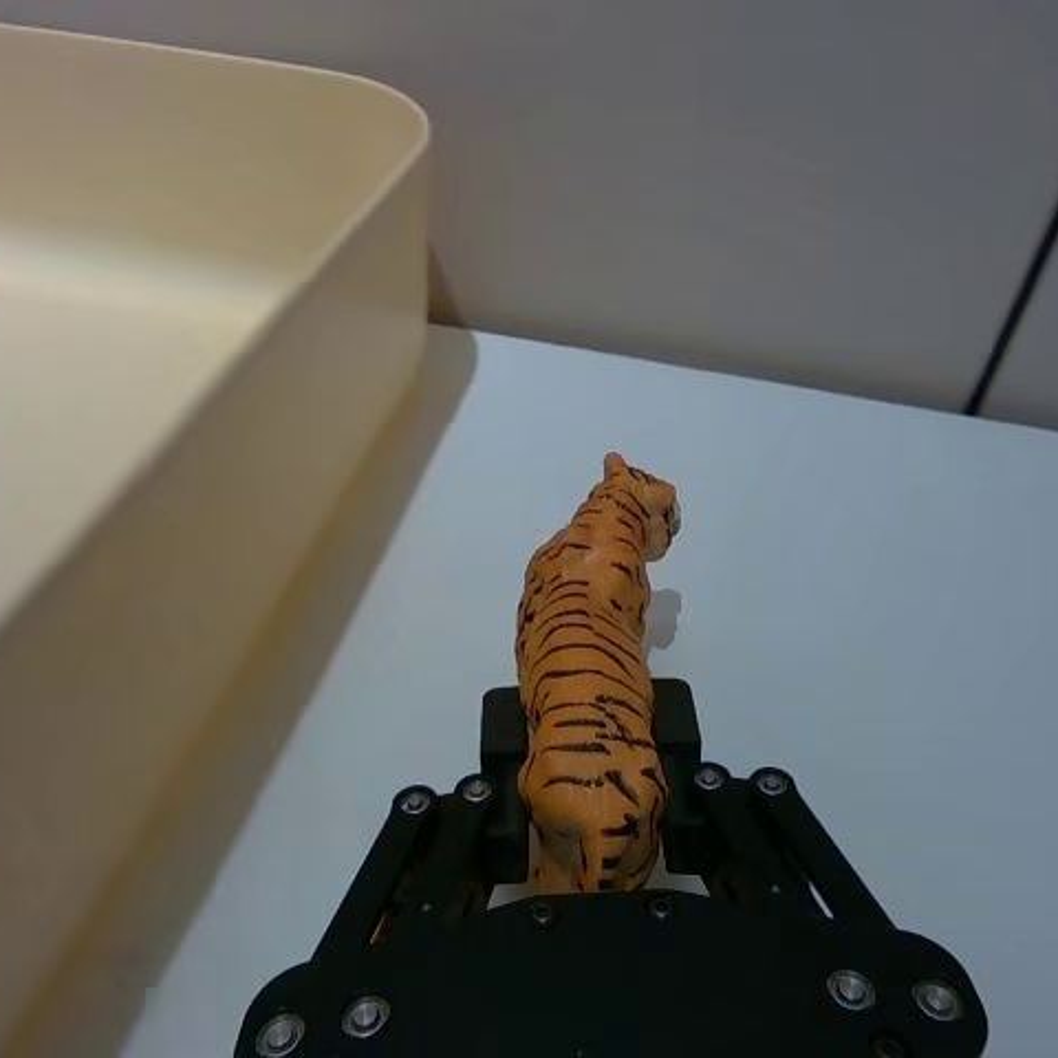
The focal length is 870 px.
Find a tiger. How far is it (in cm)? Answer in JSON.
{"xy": [591, 776], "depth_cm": 14.7}
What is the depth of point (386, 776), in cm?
18.9
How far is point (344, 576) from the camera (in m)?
0.228
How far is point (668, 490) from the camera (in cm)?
19.1
